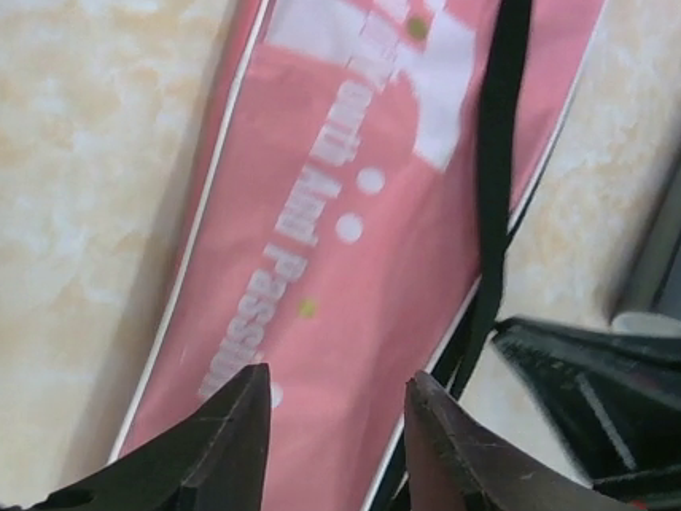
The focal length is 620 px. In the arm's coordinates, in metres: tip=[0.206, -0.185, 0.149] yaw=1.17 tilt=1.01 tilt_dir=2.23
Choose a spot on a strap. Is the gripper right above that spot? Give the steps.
Strap: at (506, 59)
Going straight down, the gripper lands at: (132, 342)
Offset right in the image ≈ 0.184 m
Offset up in the image ≈ 0.142 m
Image right, in the arm's axes = (cos(yaw), sin(yaw)) = (cos(1.17), sin(1.17)) = (0.390, 0.921)
Image up, in the arm's axes = (-sin(yaw), cos(yaw)) = (-0.921, 0.390)
Move = offset right * image right + offset up * image up = 0.184 * (0.390, 0.921) + 0.142 * (-0.921, 0.390) = (-0.059, 0.225) m
Goal = tip + move = (0.206, -0.185) + (-0.059, 0.225) = (0.147, 0.040) m
Distance to move = sqrt((-0.059)^2 + 0.225^2) = 0.233 m
Lined up (within 0.02 m)? 0.233 >= 0.02, so no
